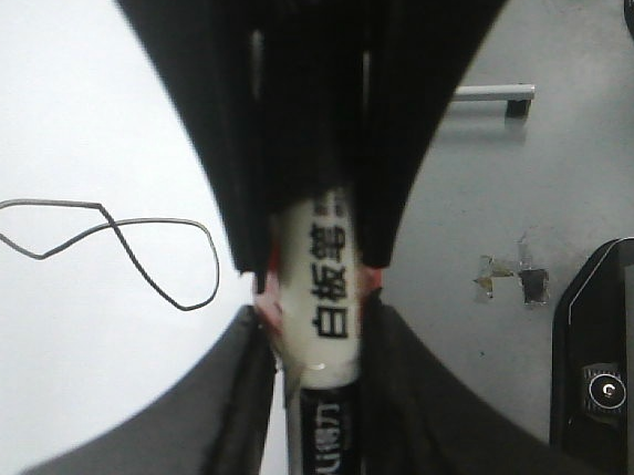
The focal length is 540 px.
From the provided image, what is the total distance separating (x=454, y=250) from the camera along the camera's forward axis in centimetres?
119.2

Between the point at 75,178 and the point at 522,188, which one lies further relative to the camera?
the point at 522,188

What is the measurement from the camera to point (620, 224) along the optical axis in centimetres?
110.9

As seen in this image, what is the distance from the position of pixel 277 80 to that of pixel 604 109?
1.32 metres

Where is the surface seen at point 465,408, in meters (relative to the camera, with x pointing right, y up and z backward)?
(0.022, -0.025, -0.082)

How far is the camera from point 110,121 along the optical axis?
13.71 inches

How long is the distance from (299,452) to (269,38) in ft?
0.26

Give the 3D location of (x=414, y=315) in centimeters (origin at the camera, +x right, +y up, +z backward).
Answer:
(20.9, -16.6, -116.8)

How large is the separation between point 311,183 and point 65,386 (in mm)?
294

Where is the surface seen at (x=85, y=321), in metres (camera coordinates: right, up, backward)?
(-0.139, -0.050, -0.331)

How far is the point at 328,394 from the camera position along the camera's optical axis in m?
0.10

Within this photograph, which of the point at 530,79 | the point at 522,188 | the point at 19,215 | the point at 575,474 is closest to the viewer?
the point at 575,474

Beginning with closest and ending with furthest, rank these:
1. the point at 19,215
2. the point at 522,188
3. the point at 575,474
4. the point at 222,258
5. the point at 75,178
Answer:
the point at 575,474
the point at 19,215
the point at 75,178
the point at 222,258
the point at 522,188

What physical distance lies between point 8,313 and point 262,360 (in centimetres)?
26.1

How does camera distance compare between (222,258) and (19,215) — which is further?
(222,258)

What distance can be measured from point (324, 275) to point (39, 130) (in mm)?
289

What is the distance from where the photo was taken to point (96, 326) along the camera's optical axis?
1.100 ft

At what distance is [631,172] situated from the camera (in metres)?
1.14

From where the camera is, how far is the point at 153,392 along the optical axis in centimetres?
35.3

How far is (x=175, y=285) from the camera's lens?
1.206 feet

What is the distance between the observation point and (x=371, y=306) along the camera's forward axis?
0.11 meters

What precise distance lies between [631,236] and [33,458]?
1.12 m

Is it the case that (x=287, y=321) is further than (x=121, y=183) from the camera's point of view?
No
